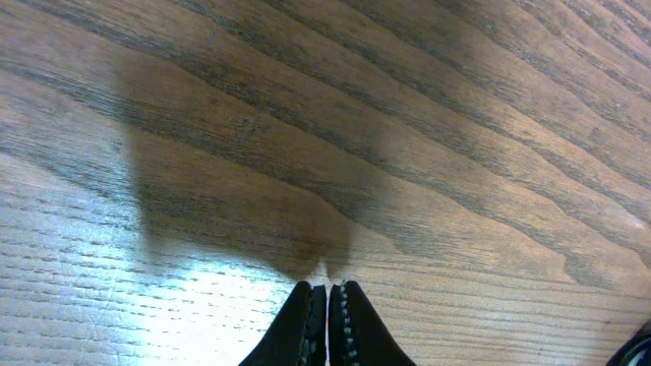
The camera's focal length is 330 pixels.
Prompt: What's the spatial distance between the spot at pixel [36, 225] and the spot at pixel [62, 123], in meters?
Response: 0.026 m

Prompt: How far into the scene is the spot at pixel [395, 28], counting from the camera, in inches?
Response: 3.4 in

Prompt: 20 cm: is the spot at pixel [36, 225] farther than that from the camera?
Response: no

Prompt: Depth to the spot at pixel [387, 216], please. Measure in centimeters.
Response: 10.3 cm

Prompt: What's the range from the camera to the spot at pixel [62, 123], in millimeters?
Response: 73 mm

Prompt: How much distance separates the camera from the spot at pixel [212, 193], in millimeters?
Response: 87 mm

